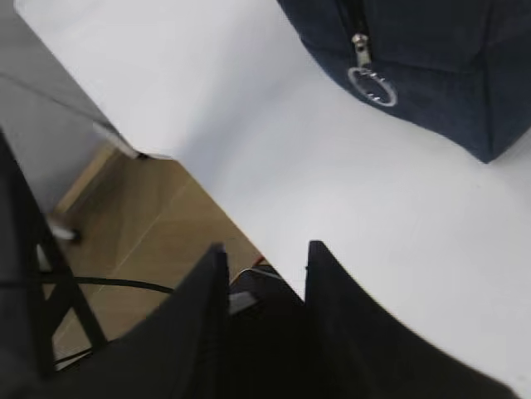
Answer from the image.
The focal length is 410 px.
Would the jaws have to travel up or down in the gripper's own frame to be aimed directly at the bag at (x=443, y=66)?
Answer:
Up.
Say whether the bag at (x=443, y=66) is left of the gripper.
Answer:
No.
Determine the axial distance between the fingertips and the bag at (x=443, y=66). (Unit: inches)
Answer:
3.6 inches.
